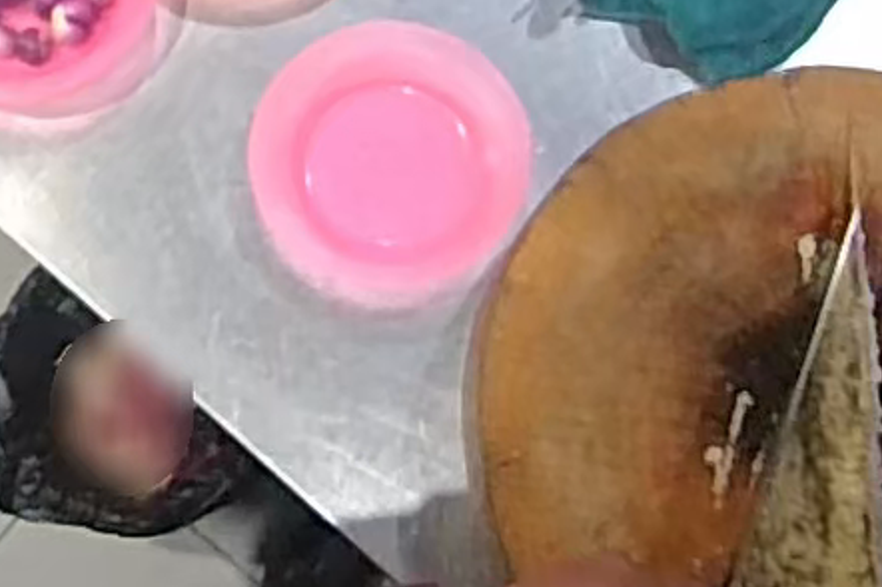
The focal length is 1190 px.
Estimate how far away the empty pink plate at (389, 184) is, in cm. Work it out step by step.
Opposite edges: (389, 20), (389, 311)
Real span ≈ 18.6 cm
Span in the image = 311 - 20 = 291 px
Depth = focal length · real span / span in the image = 1190 · 18.6 / 291 = 76.1 cm
